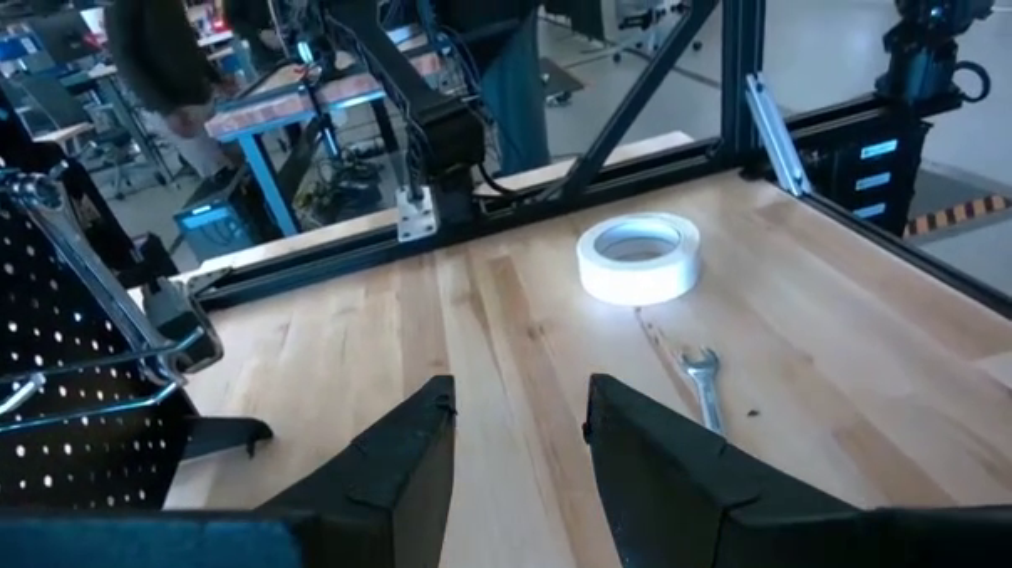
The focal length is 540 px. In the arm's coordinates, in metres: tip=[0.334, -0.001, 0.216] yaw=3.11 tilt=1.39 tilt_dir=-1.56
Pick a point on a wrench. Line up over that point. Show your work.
Wrench: at (701, 369)
Where the gripper would land: below the image
Offset right in the image ~ 0.107 m
Offset up in the image ~ 0.243 m
Image right, in the arm's axes = (cos(yaw), sin(yaw)) = (cos(3.11), sin(3.11)) = (-1.000, 0.032)
Image up, in the arm's axes = (-sin(yaw), cos(yaw)) = (-0.032, -1.000)
Move = offset right * image right + offset up * image up = 0.107 * (-1.000, 0.032) + 0.243 * (-0.032, -1.000) = (-0.115, -0.240) m
New position = tip + move = (0.334, -0.001) + (-0.115, -0.240) = (0.219, -0.241) m
Distance to move = sqrt((-0.115)**2 + (-0.240)**2) = 0.266 m
Lined up already (within 0.02 m)? 0.266 >= 0.02, so no
